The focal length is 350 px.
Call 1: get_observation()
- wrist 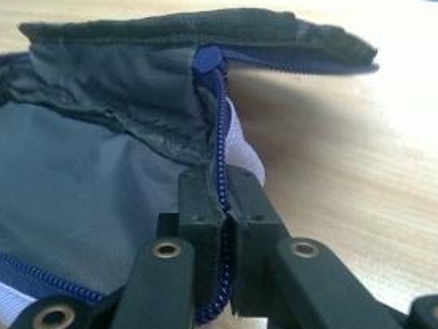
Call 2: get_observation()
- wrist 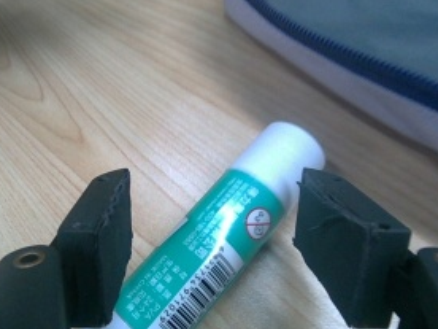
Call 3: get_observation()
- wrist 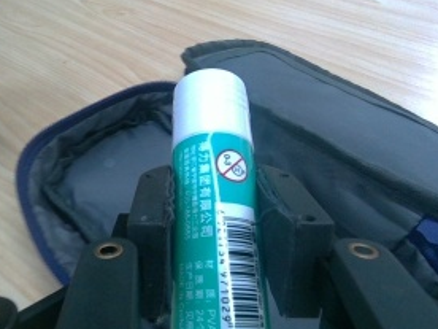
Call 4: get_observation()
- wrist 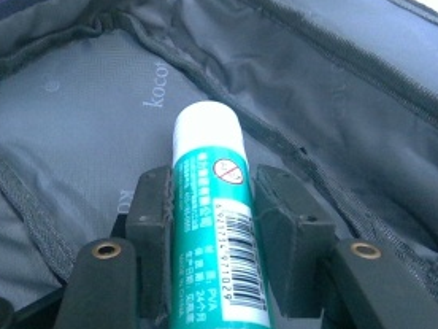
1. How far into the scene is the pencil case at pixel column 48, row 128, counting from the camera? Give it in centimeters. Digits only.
13.7
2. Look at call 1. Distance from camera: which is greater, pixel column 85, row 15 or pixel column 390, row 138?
pixel column 85, row 15
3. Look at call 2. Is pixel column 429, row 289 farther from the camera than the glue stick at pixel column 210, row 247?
no
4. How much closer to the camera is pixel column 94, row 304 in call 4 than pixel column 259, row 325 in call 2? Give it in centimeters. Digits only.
5.9
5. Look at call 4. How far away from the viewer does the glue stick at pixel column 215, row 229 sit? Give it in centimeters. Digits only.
8.0
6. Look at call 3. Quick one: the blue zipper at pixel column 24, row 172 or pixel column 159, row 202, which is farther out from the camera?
blue zipper at pixel column 24, row 172
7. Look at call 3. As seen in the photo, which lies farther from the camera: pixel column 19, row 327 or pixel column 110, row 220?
pixel column 110, row 220
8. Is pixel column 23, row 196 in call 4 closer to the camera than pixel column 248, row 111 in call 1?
yes
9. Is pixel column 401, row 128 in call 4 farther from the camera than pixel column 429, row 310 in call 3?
yes
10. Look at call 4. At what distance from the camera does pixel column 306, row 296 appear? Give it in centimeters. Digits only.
7.6
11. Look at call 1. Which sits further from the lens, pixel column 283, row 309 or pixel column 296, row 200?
pixel column 296, row 200
